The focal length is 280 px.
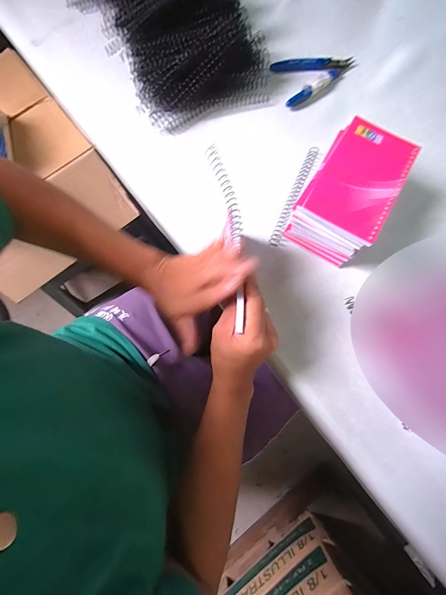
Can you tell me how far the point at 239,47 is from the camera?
0.36 metres

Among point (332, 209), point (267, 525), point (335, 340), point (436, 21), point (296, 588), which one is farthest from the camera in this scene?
point (267, 525)

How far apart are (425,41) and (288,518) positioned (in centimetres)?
117.4

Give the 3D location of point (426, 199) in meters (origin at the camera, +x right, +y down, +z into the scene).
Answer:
(0.274, -0.132, 0.379)

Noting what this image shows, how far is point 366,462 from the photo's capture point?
31.1 cm

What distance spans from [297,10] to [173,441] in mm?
649

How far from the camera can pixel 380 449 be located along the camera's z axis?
0.31 m

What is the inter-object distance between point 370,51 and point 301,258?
13.76 inches

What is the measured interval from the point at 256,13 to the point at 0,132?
0.47 meters

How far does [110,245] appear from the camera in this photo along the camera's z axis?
31.3cm

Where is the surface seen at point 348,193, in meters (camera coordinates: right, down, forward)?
(0.133, -0.110, 0.299)

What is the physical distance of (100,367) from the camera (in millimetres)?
297

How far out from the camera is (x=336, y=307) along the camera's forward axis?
0.34 meters

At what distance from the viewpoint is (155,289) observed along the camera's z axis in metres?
0.33

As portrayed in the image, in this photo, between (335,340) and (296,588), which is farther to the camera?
(296,588)

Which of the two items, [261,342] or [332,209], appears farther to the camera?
[332,209]

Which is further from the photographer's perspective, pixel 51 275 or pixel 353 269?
pixel 51 275

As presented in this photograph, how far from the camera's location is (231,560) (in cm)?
90.6

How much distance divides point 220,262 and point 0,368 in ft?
0.62

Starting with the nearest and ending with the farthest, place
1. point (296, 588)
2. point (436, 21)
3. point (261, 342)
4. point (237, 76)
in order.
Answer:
point (261, 342) → point (237, 76) → point (436, 21) → point (296, 588)

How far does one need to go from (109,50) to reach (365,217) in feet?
1.30

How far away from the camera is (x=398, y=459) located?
1.013ft

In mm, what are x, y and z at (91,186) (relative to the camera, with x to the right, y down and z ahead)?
(-250, -210, 534)
